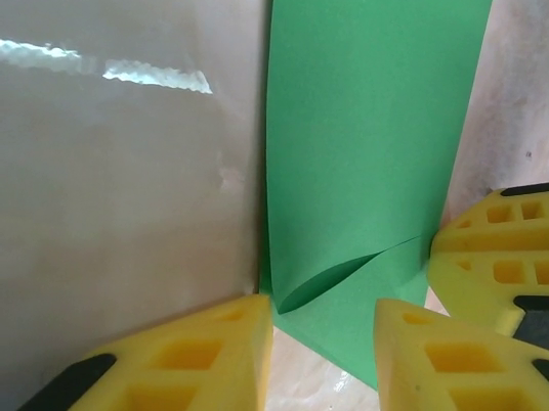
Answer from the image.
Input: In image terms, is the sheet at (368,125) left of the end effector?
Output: No.
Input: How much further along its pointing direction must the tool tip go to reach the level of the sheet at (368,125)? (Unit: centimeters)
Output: 3.5 centimeters.
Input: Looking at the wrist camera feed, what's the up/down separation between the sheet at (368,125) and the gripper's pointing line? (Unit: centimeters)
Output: 3.4 centimeters up.
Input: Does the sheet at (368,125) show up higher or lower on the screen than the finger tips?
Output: Higher.
